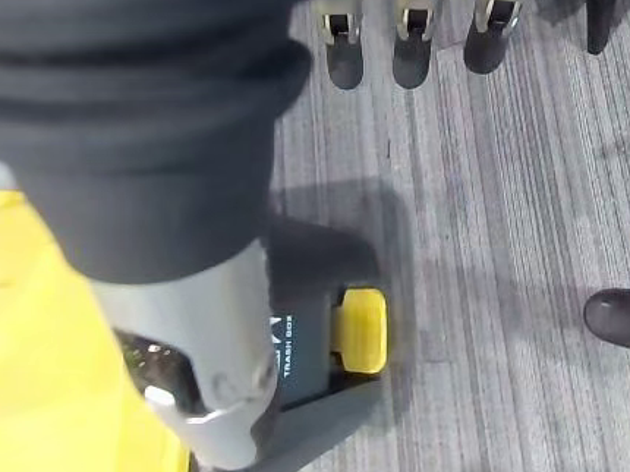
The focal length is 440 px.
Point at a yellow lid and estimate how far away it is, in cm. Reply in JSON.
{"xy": [359, 332], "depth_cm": 62.1}
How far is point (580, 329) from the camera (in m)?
0.553
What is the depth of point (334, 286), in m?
0.601
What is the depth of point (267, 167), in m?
0.067
